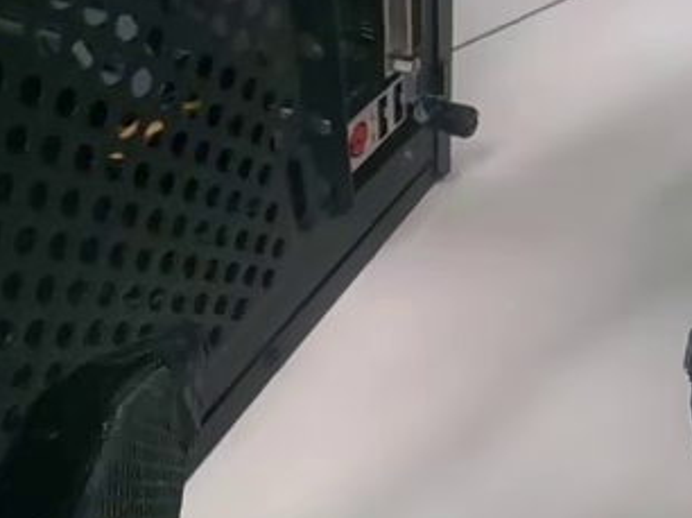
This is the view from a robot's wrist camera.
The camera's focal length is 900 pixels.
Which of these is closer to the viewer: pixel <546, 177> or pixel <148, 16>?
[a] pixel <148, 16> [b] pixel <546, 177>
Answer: a
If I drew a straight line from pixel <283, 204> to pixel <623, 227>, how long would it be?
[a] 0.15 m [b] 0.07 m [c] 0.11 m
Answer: c
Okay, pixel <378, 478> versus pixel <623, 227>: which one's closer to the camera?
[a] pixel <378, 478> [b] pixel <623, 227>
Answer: a
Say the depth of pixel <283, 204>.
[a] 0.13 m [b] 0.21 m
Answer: b
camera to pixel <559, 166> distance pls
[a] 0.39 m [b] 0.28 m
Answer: b
